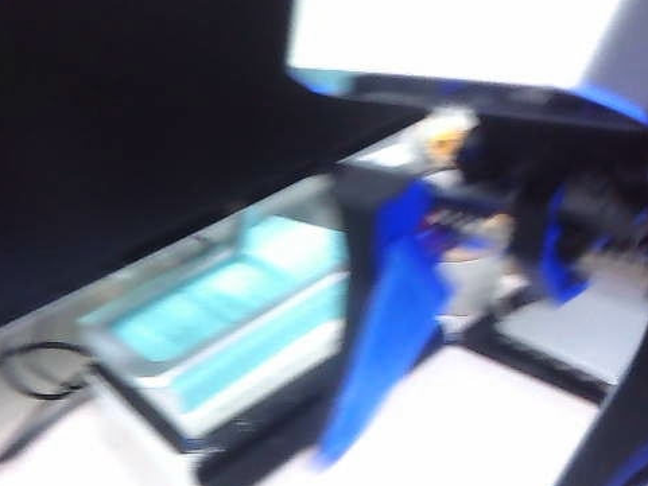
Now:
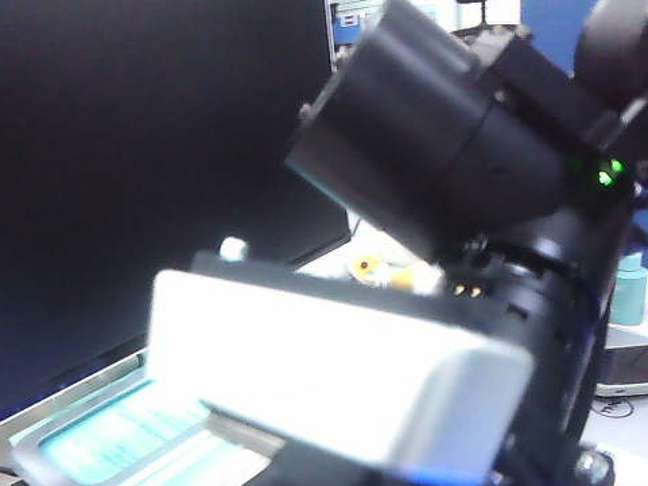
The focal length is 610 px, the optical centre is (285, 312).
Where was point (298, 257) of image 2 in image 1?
[368, 137]
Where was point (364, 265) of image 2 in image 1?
[442, 144]
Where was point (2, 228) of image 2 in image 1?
[59, 91]
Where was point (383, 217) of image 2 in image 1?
moved
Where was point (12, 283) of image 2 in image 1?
[73, 152]
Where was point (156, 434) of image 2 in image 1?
[221, 316]
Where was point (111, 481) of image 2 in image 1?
[177, 358]
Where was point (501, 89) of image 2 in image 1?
out of view
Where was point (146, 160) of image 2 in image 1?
[206, 19]
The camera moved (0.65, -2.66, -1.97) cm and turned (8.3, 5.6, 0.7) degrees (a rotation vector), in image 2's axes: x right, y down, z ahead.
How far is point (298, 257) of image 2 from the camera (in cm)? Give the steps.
In image 1: (368, 137)
Lens distortion: small
Without the rotation = (368, 137) rotated by (-8.3, -5.6, -0.7) degrees = (305, 230)
Disparity in y = 230 - 257 = -27 px
Pixels from centre = 230 - 312 = -82 px
Depth = (focal length * move down - pixels from centre * move ahead) / disparity = (610 * (-2.66) - (-82) * (-1.97)) / (-27) = (-1622.6 - 161.54) / (-27) = -1784.14 / (-27) = 66.1 cm
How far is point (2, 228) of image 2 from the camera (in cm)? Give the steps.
In image 1: (59, 91)
Lens distortion: small
Without the rotation = (59, 91) rotated by (-8.3, -5.6, -0.7) degrees = (-3, 183)
Disparity in y = 183 - 228 = -45 px
Pixels from centre = 183 - 312 = -129 px
Depth = (focal length * move down - pixels from centre * move ahead) / disparity = (610 * (-2.66) - (-129) * (-1.97)) / (-45) = (-1622.6 - 254.13) / (-45) = -1876.73 / (-45) = 41.7 cm
